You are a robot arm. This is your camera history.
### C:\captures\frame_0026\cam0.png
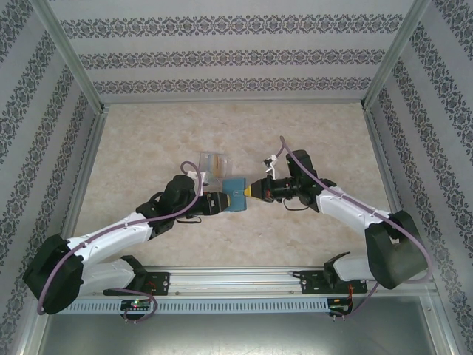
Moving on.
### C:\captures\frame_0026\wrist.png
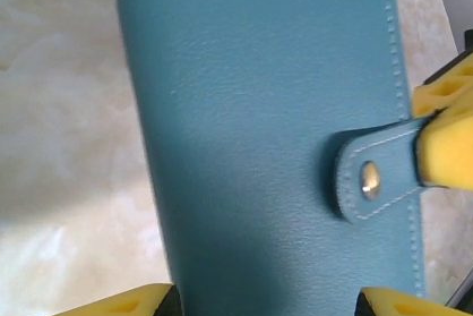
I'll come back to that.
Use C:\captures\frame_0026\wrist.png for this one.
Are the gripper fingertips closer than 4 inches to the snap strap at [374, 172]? Yes
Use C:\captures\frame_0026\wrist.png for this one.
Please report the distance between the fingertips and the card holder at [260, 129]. 1.5 inches
